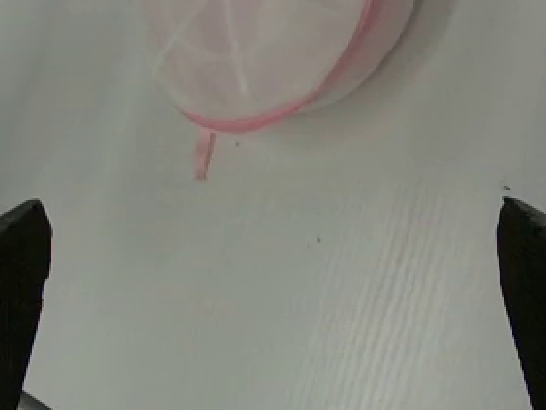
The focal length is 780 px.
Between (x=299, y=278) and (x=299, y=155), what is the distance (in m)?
0.072

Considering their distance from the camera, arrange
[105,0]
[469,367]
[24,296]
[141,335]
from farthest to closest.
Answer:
1. [105,0]
2. [141,335]
3. [469,367]
4. [24,296]

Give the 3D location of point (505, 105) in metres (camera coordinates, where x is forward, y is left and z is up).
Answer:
(0.407, -0.124, 0.053)

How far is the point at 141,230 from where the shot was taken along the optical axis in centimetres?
51.5

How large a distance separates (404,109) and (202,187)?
14.0 cm

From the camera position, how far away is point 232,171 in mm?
487

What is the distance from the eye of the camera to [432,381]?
0.411 metres

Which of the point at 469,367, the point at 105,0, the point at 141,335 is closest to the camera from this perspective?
the point at 469,367

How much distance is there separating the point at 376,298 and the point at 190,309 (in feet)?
0.403

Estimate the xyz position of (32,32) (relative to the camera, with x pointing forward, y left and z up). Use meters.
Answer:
(0.594, 0.188, 0.135)

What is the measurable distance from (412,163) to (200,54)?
13.2 centimetres

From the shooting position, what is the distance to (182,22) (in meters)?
0.427

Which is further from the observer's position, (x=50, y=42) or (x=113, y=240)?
(x=50, y=42)

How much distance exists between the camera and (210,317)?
0.481 m

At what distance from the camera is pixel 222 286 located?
48.0 cm

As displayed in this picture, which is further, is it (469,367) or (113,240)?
(113,240)

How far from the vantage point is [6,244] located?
12.8 centimetres

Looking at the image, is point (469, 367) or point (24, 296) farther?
point (469, 367)

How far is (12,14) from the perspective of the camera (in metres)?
0.608

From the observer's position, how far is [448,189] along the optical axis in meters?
0.418

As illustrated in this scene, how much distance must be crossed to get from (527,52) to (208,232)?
218mm

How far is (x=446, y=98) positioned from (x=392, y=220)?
0.242ft

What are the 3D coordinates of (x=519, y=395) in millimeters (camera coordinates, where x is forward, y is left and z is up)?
(389, -120, -92)
